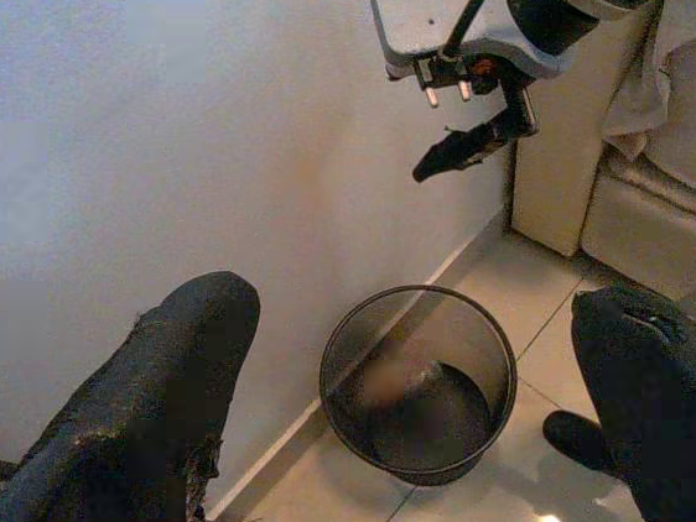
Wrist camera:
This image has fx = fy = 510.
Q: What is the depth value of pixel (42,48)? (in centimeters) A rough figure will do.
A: From the viewpoint of this photo, pixel (42,48) is 31 centimeters away.
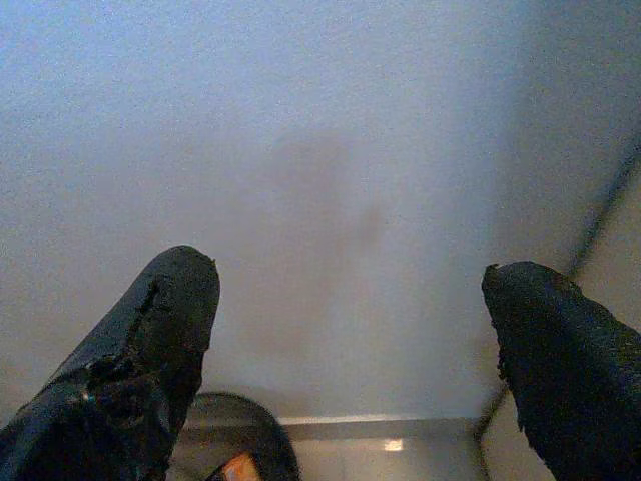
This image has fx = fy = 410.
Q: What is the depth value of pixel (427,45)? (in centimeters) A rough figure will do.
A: From the viewpoint of this photo, pixel (427,45) is 24 centimeters away.
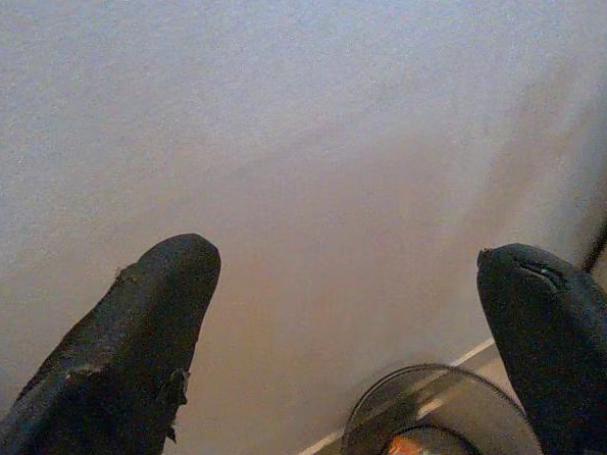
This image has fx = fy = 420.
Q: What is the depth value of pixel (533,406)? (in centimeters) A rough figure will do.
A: From the viewpoint of this photo, pixel (533,406) is 8 centimeters away.
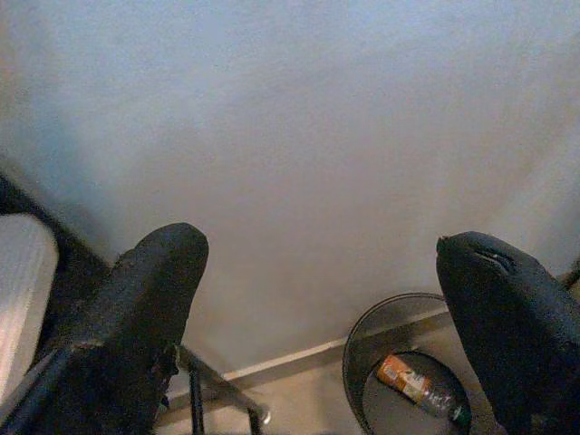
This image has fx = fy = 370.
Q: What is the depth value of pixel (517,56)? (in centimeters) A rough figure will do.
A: From the viewpoint of this photo, pixel (517,56) is 34 centimeters away.
